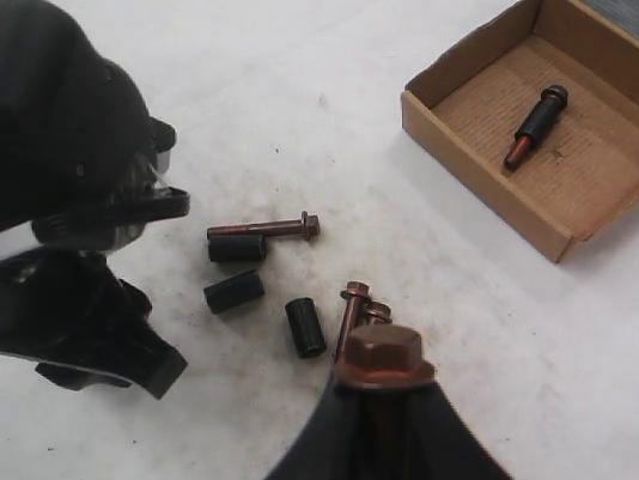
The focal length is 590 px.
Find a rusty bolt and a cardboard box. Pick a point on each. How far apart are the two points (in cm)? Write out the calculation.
Rusty bolt: at (381, 359), depth ≈ 11.0 cm
Cardboard box: at (637, 116), depth ≈ 43.8 cm
Offset across the image ≈ 22.6 cm
Depth offset = 43.8 - 11.0 = 32.8 cm
Straight-line distance = √(offset across the image² + depth offset²) = √(22.6² + 32.8²) = 39.8 cm
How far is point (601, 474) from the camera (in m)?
0.336
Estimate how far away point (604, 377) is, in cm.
35.9
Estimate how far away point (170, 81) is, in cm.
45.1
